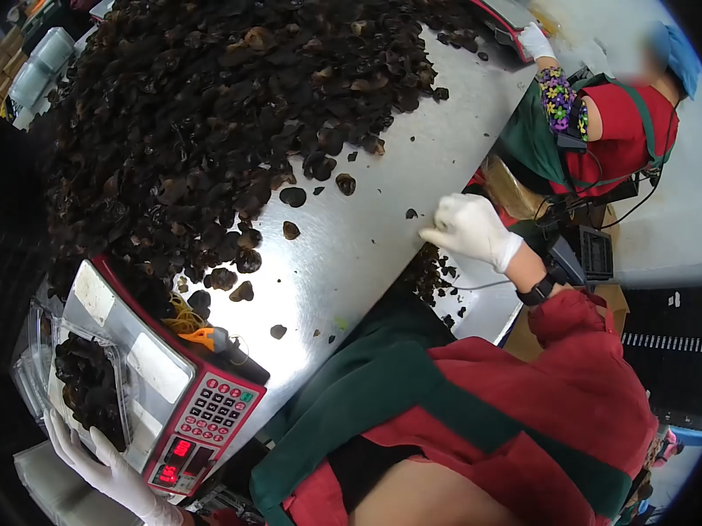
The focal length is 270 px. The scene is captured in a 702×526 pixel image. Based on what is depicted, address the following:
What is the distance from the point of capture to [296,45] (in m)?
0.293

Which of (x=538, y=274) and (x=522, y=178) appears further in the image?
(x=522, y=178)

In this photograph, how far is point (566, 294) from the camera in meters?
0.276

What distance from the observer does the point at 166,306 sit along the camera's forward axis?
0.324 meters

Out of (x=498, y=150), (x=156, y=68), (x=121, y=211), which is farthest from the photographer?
(x=498, y=150)

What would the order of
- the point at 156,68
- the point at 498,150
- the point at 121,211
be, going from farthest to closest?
the point at 498,150 → the point at 121,211 → the point at 156,68

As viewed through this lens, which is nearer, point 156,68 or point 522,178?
point 156,68

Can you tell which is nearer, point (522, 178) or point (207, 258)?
point (207, 258)

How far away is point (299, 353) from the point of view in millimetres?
366

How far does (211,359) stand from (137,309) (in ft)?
0.421

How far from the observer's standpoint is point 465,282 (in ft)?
4.290

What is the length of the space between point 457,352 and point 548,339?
0.433 feet

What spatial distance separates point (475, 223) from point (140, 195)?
486 millimetres

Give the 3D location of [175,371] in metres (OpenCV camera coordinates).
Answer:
(-0.192, 0.122, 0.235)

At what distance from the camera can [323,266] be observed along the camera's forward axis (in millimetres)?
379

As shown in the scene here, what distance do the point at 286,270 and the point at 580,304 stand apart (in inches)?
16.28

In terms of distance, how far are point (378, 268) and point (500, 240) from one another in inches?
7.15

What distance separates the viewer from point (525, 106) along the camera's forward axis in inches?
22.23

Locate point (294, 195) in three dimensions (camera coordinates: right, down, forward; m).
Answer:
(-0.079, -0.096, 0.369)

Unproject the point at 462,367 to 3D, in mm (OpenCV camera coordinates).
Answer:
(107, 100, 230)

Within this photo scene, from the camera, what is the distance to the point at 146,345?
229mm

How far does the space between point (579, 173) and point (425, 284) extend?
865 millimetres

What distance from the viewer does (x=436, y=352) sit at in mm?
267
